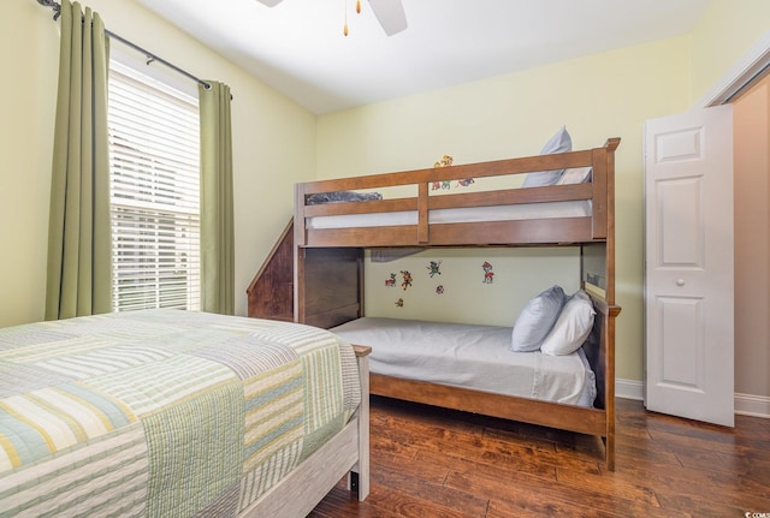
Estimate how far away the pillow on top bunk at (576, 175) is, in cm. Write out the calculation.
Endpoints: (556, 182), (591, 178)
True size ~ 17.8 cm
Size in the image = sqrt((591 - 556)**2 + (182 - 178)**2) = 35 px
Focal length ~ 340 px
Distance = focal length * true size / size in the image = 340 * 17.8 / 35 = 172.9 cm
